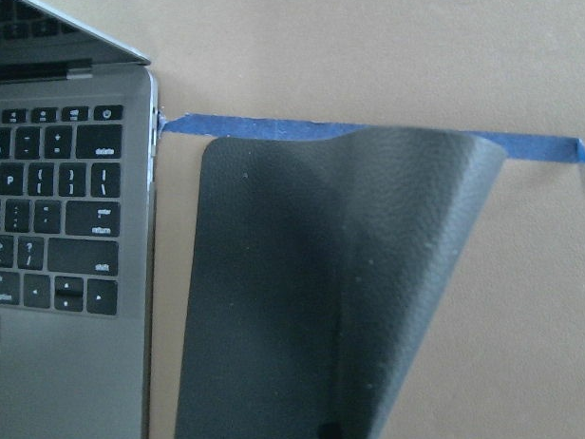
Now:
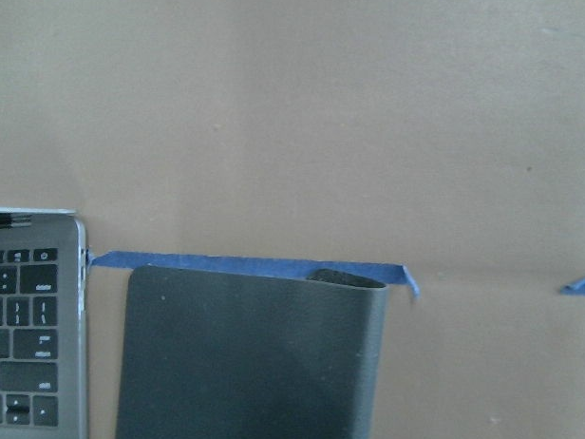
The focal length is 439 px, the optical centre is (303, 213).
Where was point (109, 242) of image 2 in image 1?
[186, 103]
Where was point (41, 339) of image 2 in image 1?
[99, 213]
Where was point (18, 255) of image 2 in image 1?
[75, 112]
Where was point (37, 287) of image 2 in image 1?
[97, 151]
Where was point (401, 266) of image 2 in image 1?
[575, 139]
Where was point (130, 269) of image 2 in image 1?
[210, 137]
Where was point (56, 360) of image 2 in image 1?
[117, 238]
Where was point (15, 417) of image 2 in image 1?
[65, 302]
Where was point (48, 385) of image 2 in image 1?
[107, 267]
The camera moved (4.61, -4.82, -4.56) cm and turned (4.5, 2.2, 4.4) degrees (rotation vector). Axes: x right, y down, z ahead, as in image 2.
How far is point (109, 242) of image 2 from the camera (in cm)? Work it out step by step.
Match in image 1: (186, 103)
Lens distortion: small
Without the rotation = (186, 103) rotated by (-4.5, -2.2, -4.4) degrees = (163, 148)
Disparity in y = 148 - 242 = -94 px
Pixels from centre = 148 - 213 = -65 px
Depth = (focal length * move down - pixels from centre * move ahead) / disparity = (439 * (-4.82) - (-65) * (-4.56)) / (-94) = (-2115.98 - 296.4) / (-94) = -2412.38 / (-94) = 25.7 cm
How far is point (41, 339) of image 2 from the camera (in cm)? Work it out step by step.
Match in image 1: (99, 213)
Lens distortion: small
Without the rotation = (99, 213) rotated by (-4.5, -2.2, -4.4) degrees = (79, 265)
Disparity in y = 265 - 339 = -74 px
Pixels from centre = 265 - 213 = 52 px
Depth = (focal length * move down - pixels from centre * move ahead) / disparity = (439 * (-4.82) - 52 * (-4.56)) / (-74) = (-2115.98 - (-237.12)) / (-74) = -1878.86 / (-74) = 25.4 cm
